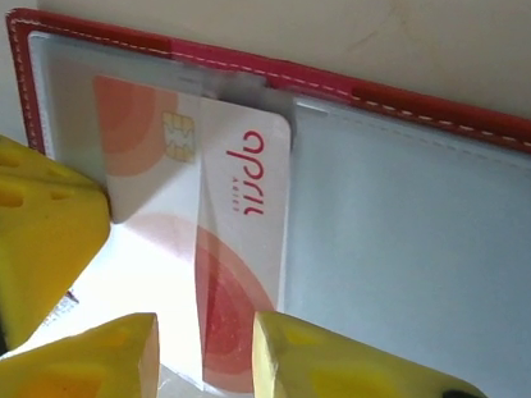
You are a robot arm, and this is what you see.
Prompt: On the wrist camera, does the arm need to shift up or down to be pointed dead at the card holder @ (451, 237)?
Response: up

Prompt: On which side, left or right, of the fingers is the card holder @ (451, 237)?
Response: right

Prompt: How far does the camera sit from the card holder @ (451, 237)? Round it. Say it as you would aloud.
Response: three inches

